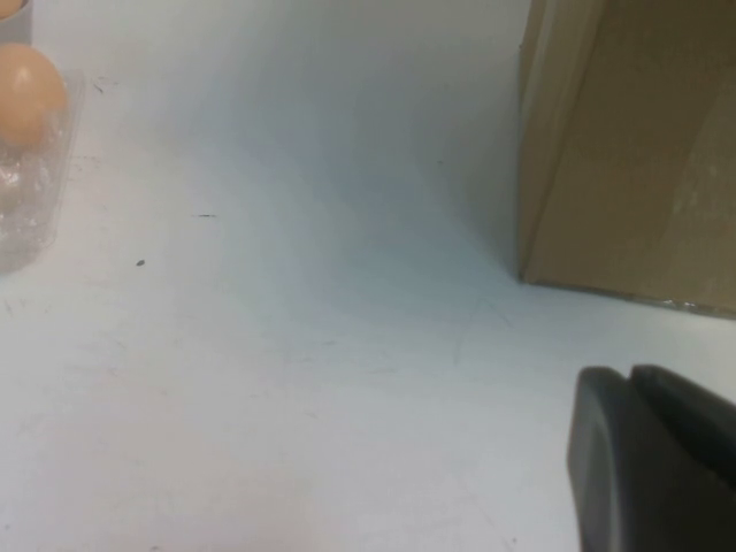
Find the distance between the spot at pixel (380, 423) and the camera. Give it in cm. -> Looks like 27.0 cm.
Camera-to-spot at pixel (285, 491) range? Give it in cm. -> About 24.7 cm.
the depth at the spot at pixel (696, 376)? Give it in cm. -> Maybe 29.8 cm.
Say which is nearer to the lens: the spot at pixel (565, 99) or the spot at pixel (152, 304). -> That would be the spot at pixel (565, 99).
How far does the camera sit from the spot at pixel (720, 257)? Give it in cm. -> Approximately 29.9 cm.
